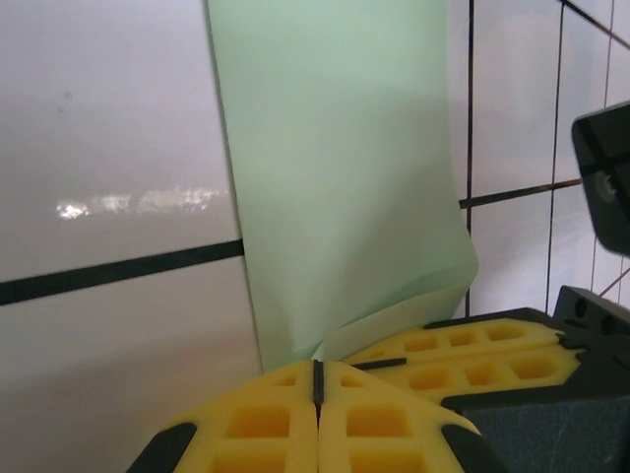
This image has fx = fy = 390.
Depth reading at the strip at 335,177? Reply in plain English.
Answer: 11.0 centimeters, roughly.
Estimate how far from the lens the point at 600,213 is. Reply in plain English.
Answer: Roughly 11.4 centimeters from the viewpoint.
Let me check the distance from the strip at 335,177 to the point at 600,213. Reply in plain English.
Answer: Close to 7.9 centimeters.
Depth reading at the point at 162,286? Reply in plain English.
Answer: About 8.1 centimeters.
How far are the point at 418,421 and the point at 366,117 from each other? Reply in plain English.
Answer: roughly 8.4 centimeters
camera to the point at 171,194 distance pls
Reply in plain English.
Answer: Roughly 8.0 centimeters from the viewpoint.
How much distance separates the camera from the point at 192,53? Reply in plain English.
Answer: Maybe 8.0 centimeters.
